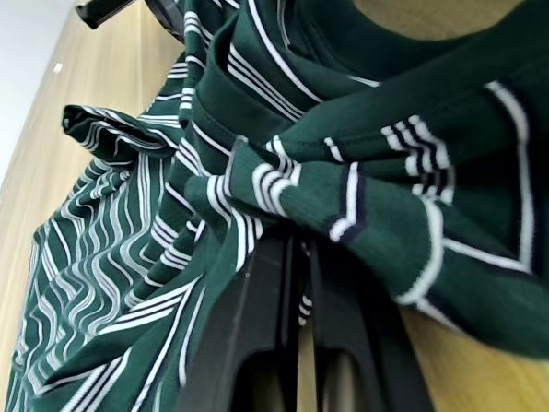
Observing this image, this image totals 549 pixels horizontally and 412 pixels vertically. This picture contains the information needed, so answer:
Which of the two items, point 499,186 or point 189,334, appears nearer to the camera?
point 499,186

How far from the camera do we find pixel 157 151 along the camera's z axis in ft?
0.658

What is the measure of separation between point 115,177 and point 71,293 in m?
0.096

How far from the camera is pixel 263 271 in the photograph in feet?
0.208

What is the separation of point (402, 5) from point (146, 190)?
0.613ft

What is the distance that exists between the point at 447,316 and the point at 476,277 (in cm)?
1.2

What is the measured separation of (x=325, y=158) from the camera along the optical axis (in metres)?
0.091

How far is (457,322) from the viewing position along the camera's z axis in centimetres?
6.7

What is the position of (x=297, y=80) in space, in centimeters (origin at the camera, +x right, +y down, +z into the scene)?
(1.0, -5.2, 11.6)

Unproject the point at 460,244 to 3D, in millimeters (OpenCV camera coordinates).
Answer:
(45, 9, 66)

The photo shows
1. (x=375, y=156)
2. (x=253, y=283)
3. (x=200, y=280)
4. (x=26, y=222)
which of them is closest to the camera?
(x=253, y=283)

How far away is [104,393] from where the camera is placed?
11.7 cm

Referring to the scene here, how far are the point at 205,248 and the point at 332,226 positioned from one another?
0.265 ft

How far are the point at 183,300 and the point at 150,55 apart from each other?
0.280 metres

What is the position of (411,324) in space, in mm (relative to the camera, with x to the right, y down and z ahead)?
(39, 34, 78)

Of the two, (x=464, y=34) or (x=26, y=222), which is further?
(x=26, y=222)

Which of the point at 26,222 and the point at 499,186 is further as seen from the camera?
the point at 26,222

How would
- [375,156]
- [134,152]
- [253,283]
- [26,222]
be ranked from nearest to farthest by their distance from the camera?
[253,283], [375,156], [134,152], [26,222]

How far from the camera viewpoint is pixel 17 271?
0.354 meters

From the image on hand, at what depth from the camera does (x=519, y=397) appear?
6.6 cm

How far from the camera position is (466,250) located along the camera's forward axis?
66 mm

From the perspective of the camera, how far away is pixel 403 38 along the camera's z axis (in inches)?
4.07
